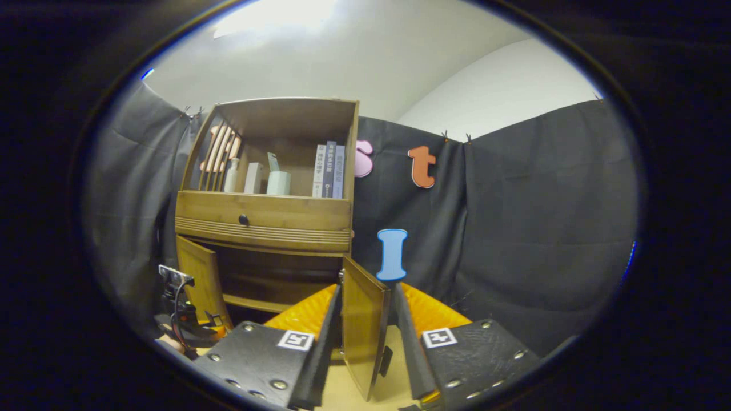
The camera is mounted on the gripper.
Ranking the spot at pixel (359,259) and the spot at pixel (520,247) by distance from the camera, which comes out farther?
Between the spot at pixel (359,259) and the spot at pixel (520,247), the one lying at greater depth is the spot at pixel (359,259).

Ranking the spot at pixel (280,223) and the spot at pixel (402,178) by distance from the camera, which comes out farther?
Between the spot at pixel (280,223) and the spot at pixel (402,178), the one lying at greater depth is the spot at pixel (402,178).

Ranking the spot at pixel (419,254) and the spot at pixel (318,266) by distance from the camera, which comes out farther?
Between the spot at pixel (419,254) and the spot at pixel (318,266), the one lying at greater depth is the spot at pixel (419,254).

